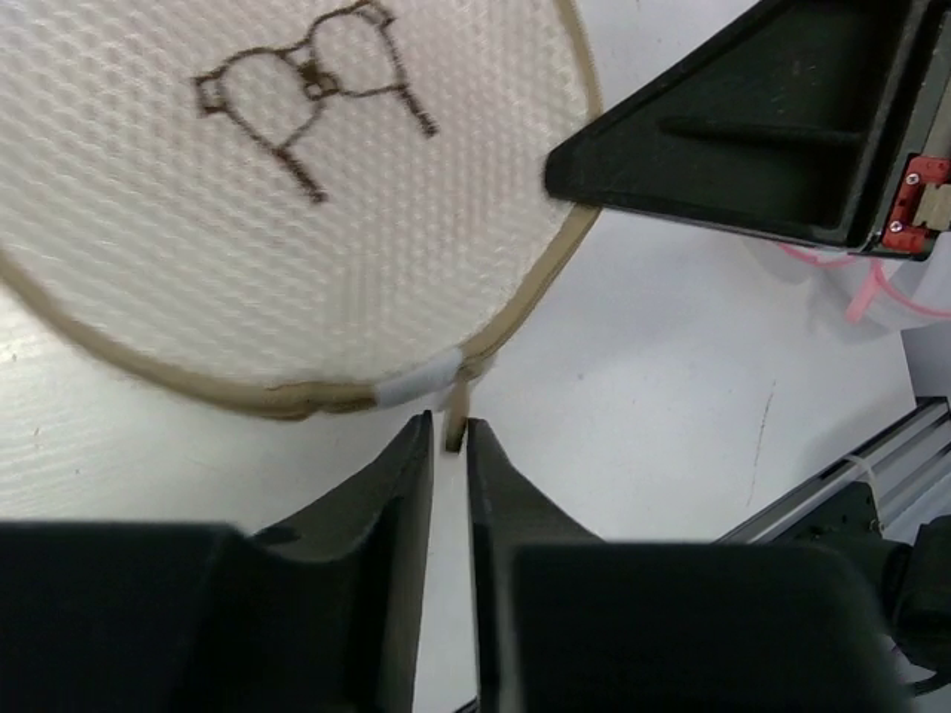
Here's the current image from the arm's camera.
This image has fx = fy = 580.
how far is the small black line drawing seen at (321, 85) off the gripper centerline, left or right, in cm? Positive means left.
3.5
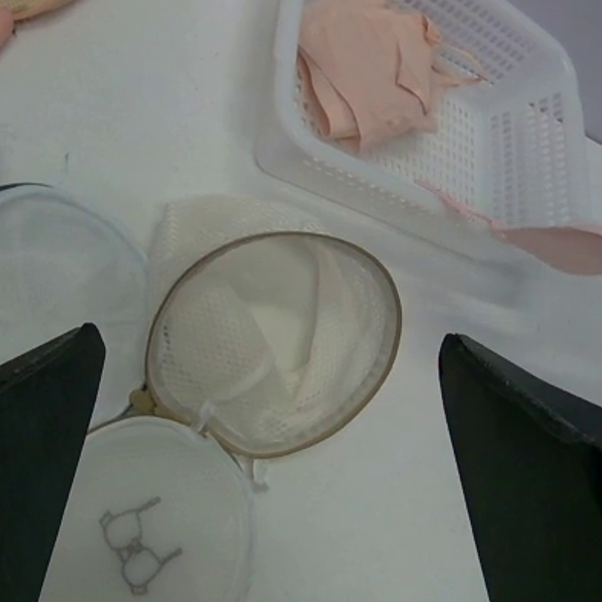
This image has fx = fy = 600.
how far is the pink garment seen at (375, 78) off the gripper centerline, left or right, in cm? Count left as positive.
-7.3
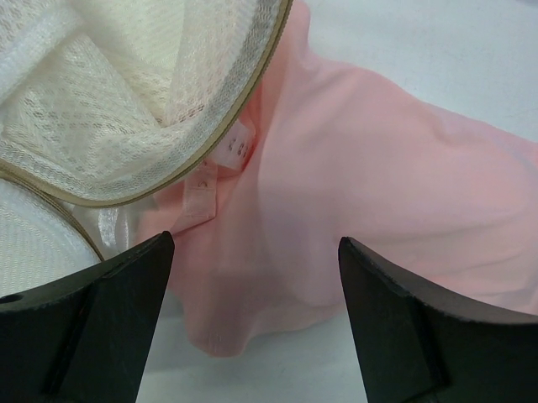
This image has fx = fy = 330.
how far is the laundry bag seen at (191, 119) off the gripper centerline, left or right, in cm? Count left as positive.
2.3
